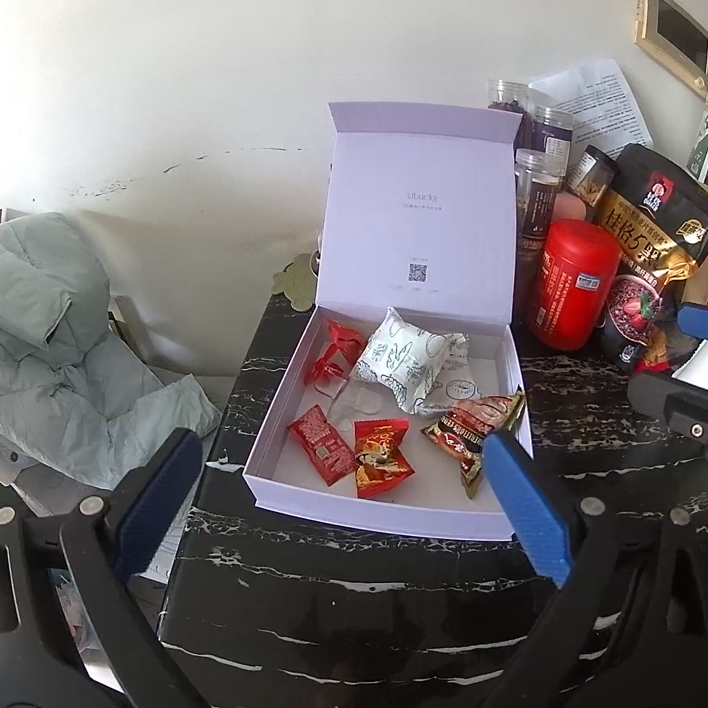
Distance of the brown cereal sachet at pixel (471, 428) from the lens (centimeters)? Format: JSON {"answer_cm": 27.8}
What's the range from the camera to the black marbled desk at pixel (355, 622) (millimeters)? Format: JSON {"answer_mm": 200}
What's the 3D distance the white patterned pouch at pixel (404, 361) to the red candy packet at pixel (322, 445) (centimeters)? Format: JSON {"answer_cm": 10.7}
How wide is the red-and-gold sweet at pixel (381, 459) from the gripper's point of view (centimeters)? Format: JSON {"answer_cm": 4.4}
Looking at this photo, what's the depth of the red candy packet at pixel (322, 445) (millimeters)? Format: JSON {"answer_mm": 313}
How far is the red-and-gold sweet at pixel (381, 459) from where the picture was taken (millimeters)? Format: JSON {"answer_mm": 287}
